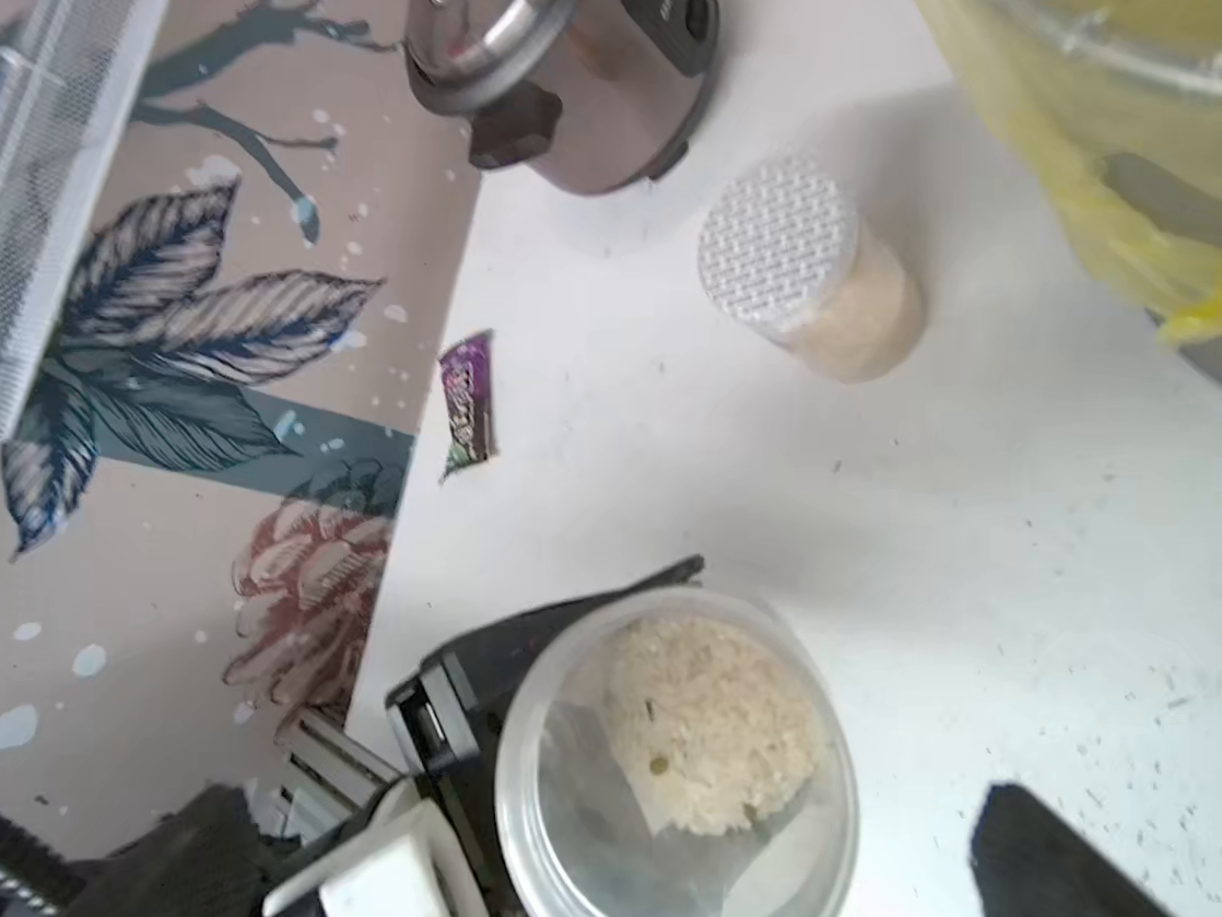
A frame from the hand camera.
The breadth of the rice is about 0.058 m.
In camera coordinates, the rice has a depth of 0.202 m.
